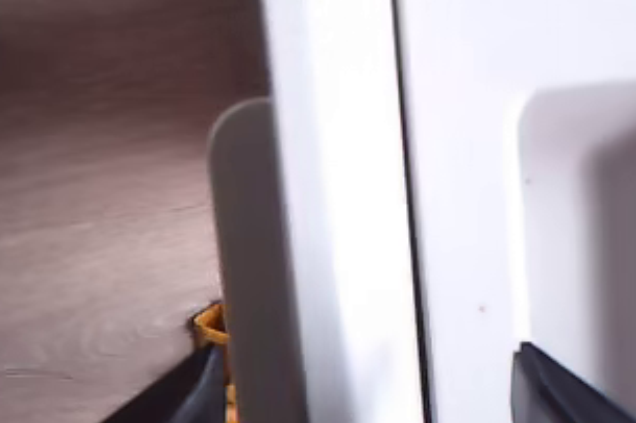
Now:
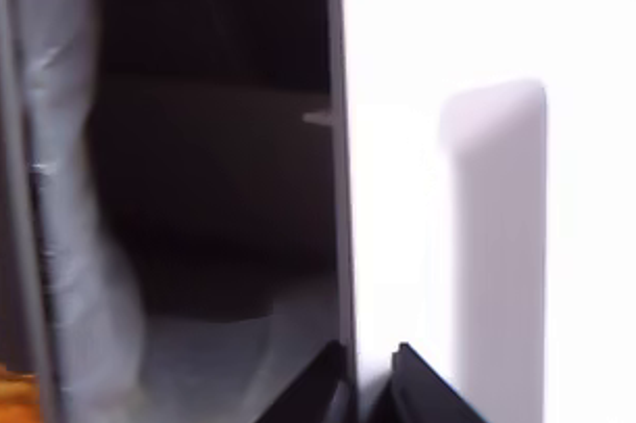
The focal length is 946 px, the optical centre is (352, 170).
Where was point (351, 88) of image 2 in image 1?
moved
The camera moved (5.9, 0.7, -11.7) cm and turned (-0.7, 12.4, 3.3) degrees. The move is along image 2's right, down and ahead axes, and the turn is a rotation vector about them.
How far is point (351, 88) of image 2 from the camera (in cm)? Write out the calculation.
Same point in image 1: it moved, so can't triangulate
Depth by eye ~ 11.2 cm
